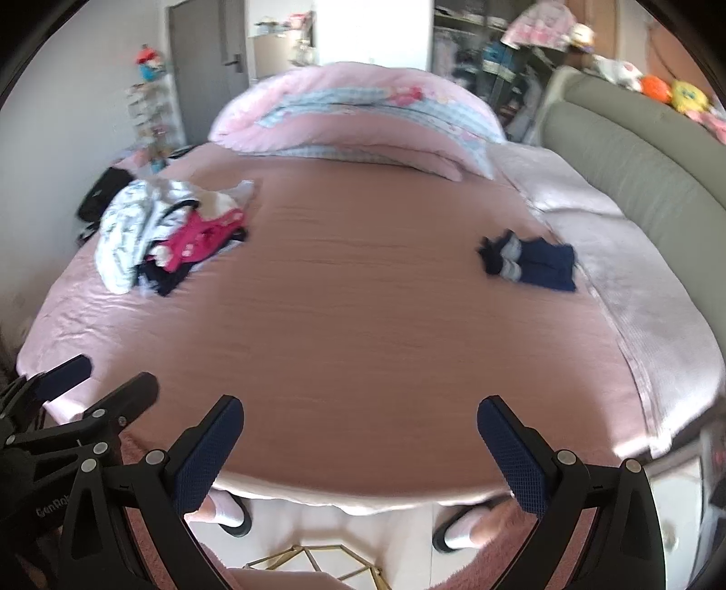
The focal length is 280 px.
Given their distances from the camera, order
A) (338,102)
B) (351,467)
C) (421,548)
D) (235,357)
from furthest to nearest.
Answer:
(338,102), (421,548), (235,357), (351,467)

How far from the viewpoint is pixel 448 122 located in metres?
0.628

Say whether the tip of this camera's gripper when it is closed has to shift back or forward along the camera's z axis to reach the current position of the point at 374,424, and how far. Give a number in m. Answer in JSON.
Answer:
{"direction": "forward", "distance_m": 0.169}

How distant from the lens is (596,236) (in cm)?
50.3

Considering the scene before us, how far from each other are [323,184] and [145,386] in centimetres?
68.3

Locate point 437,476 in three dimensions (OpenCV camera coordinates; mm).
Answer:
(81, 175, 259)

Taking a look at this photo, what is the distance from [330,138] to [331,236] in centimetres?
40.3

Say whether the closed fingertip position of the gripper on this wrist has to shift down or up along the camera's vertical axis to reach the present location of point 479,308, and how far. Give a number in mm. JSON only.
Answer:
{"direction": "up", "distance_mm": 45}

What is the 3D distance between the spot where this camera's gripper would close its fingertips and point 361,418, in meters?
0.192

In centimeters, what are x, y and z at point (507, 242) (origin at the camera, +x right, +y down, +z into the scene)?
(27.1, -13.4, 46.5)

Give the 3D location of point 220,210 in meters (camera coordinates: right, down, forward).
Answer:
(-0.302, -0.220, 0.512)

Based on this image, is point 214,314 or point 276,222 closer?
point 214,314

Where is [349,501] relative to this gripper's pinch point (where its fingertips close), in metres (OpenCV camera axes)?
(-0.015, 0.160, 0.116)

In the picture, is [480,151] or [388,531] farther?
[480,151]

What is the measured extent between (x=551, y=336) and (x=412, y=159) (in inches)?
23.91

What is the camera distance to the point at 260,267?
463mm

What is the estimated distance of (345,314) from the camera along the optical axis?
1.305 ft

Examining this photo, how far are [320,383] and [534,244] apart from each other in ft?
1.562

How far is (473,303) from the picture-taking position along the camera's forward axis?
41.5 centimetres

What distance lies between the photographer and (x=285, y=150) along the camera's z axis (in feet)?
2.517

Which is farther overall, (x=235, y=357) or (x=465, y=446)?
(x=235, y=357)

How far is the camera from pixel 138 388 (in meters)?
0.099

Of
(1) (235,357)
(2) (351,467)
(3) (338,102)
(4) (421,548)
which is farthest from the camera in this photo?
(3) (338,102)

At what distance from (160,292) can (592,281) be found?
33.47 inches

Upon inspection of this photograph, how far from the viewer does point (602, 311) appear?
401 millimetres

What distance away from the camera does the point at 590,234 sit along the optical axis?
1.672 feet

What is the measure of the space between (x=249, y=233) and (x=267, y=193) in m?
0.183
